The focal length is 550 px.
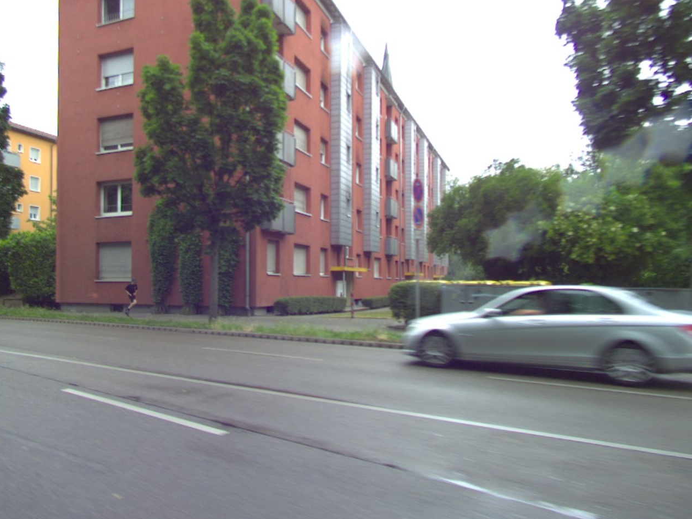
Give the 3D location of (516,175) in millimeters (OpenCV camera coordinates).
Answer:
(7915, -3849, 27321)

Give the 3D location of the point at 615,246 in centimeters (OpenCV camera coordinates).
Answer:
(902, -41, 2006)

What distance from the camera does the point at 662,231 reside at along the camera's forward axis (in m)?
20.5

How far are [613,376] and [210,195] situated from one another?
1301 cm

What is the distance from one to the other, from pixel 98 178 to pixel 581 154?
2820 centimetres

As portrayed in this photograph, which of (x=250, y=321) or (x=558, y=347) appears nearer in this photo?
(x=558, y=347)

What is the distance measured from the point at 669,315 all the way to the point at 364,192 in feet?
89.1

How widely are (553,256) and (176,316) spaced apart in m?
15.2

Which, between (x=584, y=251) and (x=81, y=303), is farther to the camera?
(x=81, y=303)

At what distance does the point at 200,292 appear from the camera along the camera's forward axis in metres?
21.0

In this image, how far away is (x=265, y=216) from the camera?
1706cm

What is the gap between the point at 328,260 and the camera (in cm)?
2836

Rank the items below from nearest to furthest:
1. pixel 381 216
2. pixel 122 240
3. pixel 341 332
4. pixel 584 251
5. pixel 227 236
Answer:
1. pixel 341 332
2. pixel 227 236
3. pixel 584 251
4. pixel 122 240
5. pixel 381 216

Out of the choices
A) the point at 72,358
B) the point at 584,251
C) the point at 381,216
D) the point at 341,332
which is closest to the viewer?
the point at 72,358

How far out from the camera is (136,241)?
22.1 metres

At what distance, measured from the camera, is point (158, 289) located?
21.5 metres

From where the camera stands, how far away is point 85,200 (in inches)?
907

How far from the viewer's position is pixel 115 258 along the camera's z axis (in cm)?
2273

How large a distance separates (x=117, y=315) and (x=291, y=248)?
8.05 metres

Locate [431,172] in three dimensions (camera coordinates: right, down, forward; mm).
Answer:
(8881, -9062, 60648)

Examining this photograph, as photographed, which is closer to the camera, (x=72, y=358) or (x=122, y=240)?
(x=72, y=358)

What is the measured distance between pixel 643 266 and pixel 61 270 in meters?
24.5

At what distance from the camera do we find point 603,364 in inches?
330
